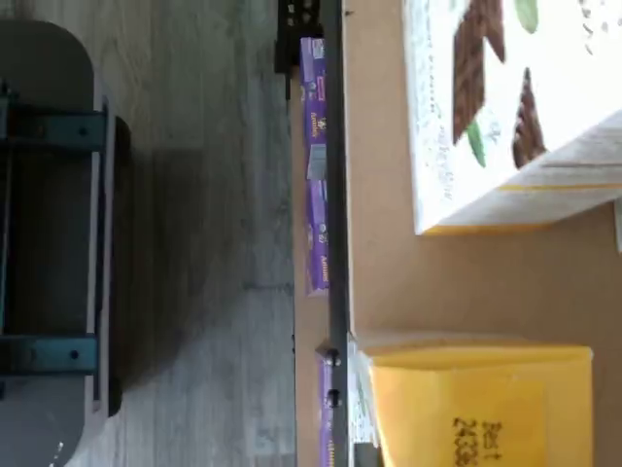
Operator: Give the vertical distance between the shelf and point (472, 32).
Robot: Approximately 96 mm.
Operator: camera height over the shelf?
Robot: Approximately 258 mm.
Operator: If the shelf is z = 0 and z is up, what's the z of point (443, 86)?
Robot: Approximately 63 mm.
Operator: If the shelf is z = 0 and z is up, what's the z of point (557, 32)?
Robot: Approximately 143 mm.
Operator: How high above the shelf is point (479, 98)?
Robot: Approximately 96 mm.
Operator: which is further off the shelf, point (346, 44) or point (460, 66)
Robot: Point (460, 66).
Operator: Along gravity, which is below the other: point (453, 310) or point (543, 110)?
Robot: Point (453, 310).
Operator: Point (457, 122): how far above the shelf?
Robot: Approximately 74 mm.
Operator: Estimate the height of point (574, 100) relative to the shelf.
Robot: Approximately 145 mm.
